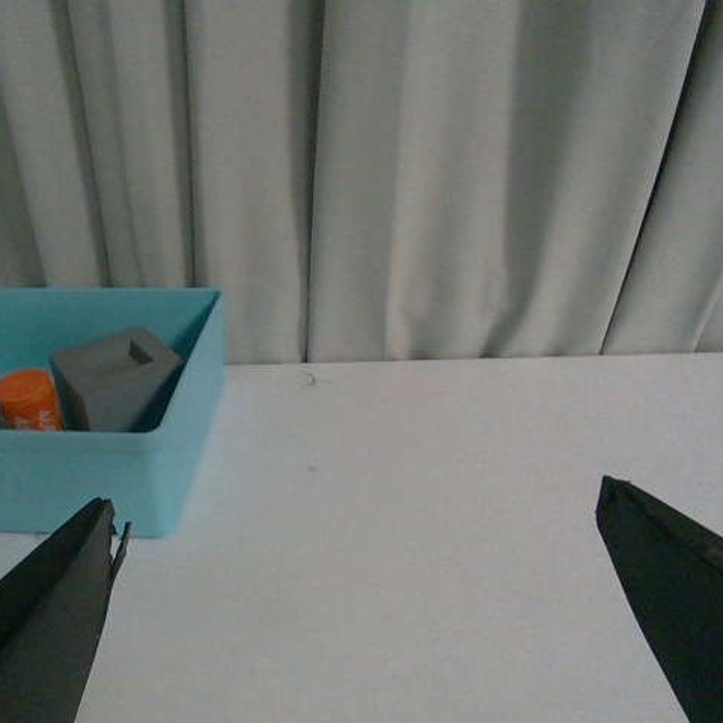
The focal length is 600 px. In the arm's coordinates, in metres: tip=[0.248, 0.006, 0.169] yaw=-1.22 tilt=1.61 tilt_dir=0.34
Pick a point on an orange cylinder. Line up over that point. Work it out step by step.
Orange cylinder: at (23, 395)
Where the gripper would land: below the picture
Gap right in the picture ≈ -0.211 m
Gap up in the picture ≈ 0.317 m
Picture right, in the arm's axes = (cos(yaw), sin(yaw)) = (cos(-1.22), sin(-1.22)) = (0.344, -0.939)
Picture up, in the arm's axes = (-sin(yaw), cos(yaw)) = (0.939, 0.344)
Move = gap right × picture right + gap up × picture up = -0.211 × (0.344, -0.939) + 0.317 × (0.939, 0.344) = (0.225, 0.307) m
Goal = tip + move = (0.248, 0.006) + (0.225, 0.307) = (0.473, 0.313) m
Distance to move = √(0.225² + 0.307²) = 0.381 m
Lined up already (within 0.02 m)? 0.381 ≥ 0.02, so no
